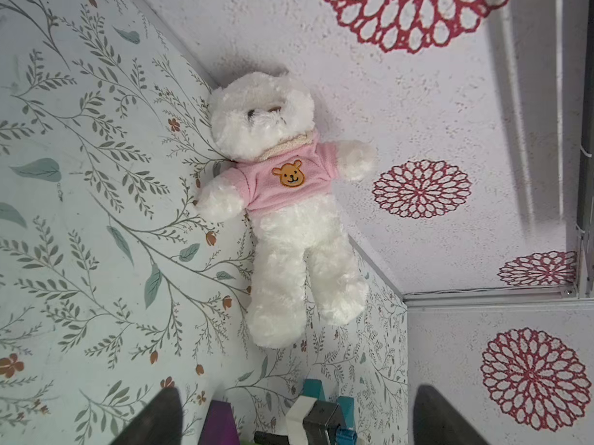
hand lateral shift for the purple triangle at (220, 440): 0.8 inches to the left
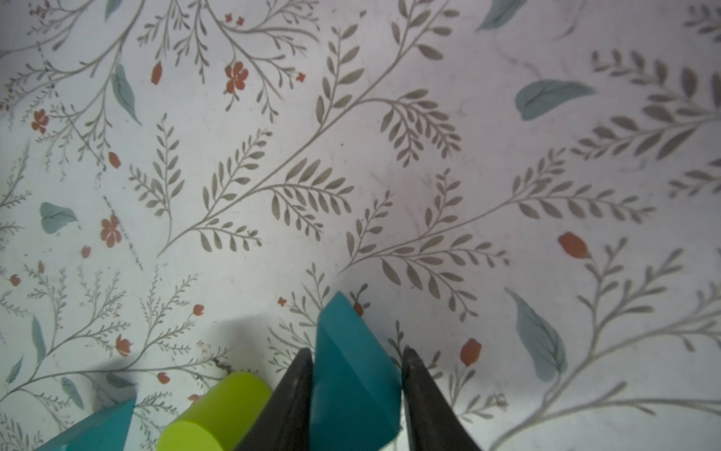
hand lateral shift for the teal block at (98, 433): 5.3 inches to the left
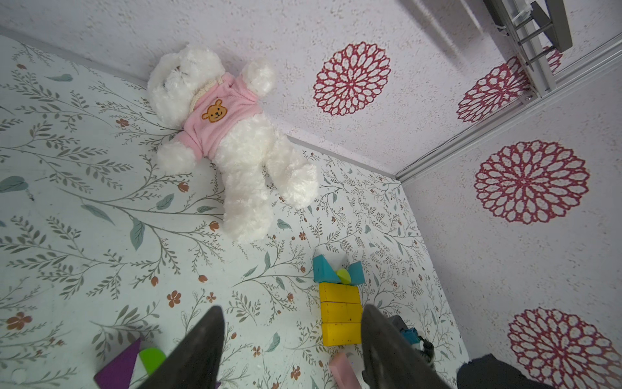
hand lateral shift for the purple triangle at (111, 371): 6.9 inches to the left
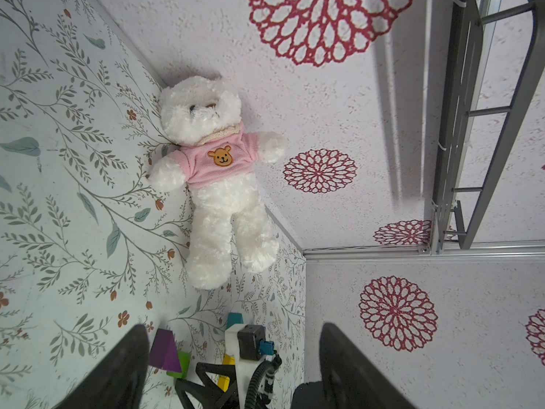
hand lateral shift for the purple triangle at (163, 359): 3.7 inches to the left
